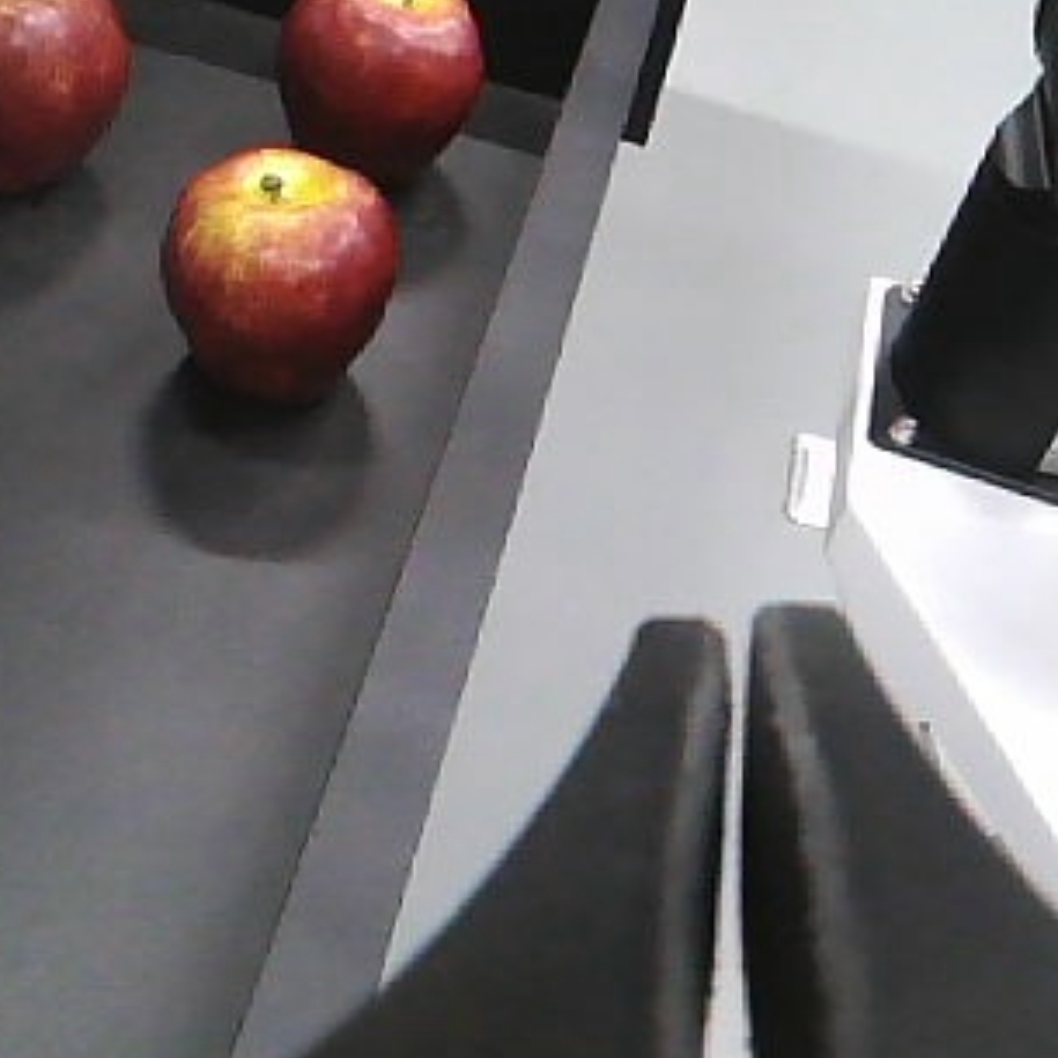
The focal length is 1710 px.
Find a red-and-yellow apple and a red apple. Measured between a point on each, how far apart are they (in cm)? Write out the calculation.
Red-and-yellow apple: at (383, 67), depth ~ 63.3 cm
Red apple: at (12, 57), depth ~ 57.7 cm
Gap across the image ~ 11.2 cm
Depth gap = 63.3 - 57.7 = 5.6 cm
Distance = sqrt(gap across the image**2 + depth gap**2) = sqrt(11.2**2 + 5.6**2) = 12.5 cm
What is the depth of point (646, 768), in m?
0.093
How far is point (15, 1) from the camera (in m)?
0.578
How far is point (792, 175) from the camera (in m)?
2.043
